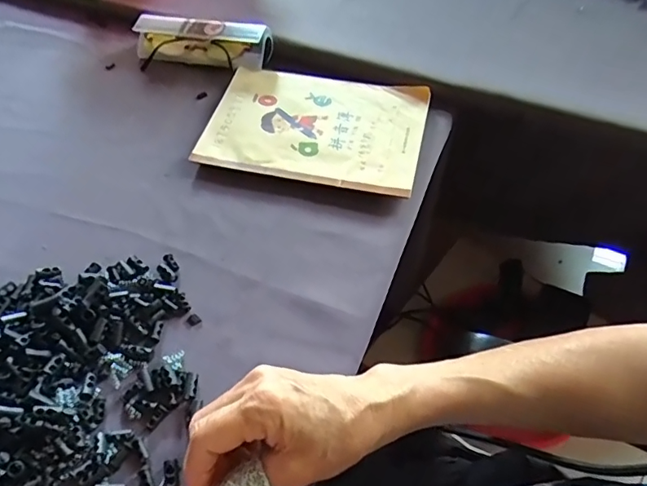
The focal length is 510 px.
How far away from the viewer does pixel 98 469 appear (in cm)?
32.6

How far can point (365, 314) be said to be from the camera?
39.5 cm

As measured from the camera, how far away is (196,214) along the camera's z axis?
1.501 feet

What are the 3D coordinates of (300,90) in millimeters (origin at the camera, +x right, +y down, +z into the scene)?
(-25, -161, 538)

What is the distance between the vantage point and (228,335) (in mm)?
388

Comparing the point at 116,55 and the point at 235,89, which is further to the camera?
the point at 116,55

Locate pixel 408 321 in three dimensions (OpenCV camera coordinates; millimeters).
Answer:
(129, 120, 773)

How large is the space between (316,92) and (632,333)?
364 millimetres

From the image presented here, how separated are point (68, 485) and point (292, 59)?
0.457 meters

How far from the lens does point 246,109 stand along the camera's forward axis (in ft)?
1.714

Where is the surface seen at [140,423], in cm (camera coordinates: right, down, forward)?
(-12.4, 12.2, 34.4)

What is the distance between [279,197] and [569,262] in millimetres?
767

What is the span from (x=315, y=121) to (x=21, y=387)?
0.341 m

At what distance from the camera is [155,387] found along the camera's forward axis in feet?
1.172

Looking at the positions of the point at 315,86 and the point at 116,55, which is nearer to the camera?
the point at 315,86

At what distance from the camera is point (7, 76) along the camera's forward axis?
0.579m

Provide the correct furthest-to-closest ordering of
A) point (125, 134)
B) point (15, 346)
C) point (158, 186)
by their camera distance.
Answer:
point (125, 134) → point (158, 186) → point (15, 346)

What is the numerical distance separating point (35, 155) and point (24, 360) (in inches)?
9.14

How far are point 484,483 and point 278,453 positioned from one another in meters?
0.187

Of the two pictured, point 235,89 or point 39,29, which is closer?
point 235,89

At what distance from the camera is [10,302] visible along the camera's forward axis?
398 mm

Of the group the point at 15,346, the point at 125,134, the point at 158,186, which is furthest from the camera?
the point at 125,134

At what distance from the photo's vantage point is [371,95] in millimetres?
533
